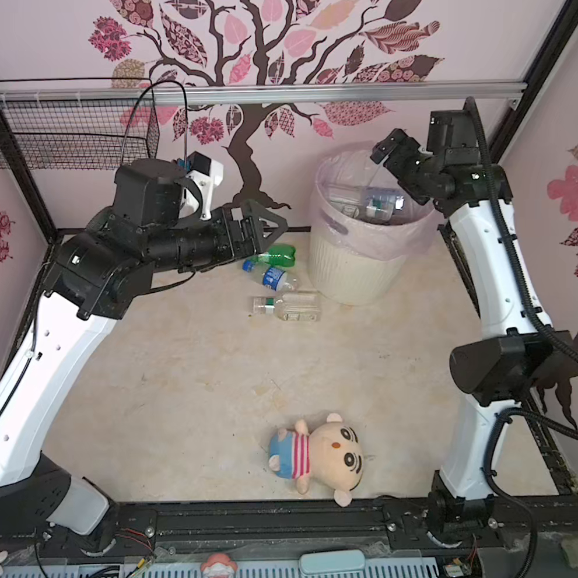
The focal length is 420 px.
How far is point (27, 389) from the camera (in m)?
0.390
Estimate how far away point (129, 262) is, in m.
0.413
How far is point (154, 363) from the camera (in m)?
0.972
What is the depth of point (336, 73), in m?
0.937
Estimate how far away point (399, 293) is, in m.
1.080
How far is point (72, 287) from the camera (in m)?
0.399
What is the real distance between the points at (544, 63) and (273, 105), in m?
0.571
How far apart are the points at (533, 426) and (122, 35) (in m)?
1.180
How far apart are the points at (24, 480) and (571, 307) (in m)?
0.963
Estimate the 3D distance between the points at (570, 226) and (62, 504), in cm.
101.2
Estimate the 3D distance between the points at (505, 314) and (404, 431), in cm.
45.6
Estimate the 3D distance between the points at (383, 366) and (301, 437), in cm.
28.7
